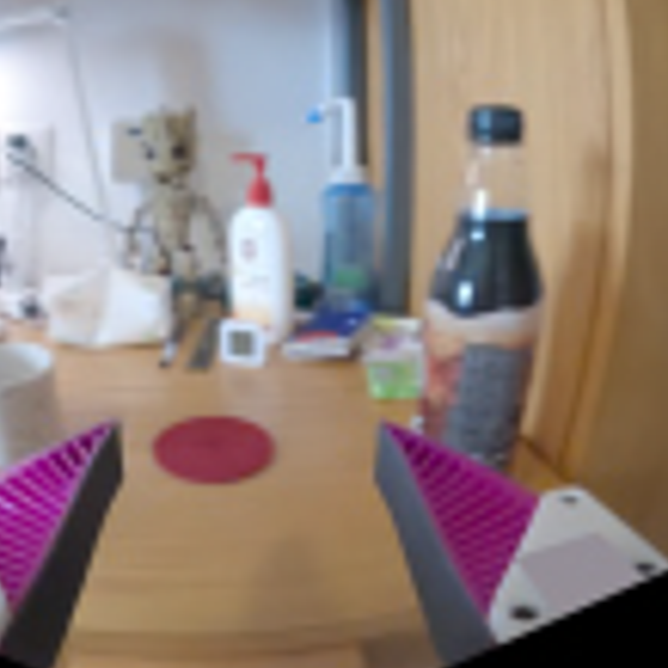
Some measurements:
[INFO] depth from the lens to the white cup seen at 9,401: 0.310 meters.
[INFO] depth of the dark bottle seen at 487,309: 0.252 meters.
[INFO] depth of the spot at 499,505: 0.109 meters.
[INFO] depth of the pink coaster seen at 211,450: 0.383 meters.
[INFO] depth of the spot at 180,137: 0.563 meters.
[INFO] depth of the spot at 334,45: 0.700 meters.
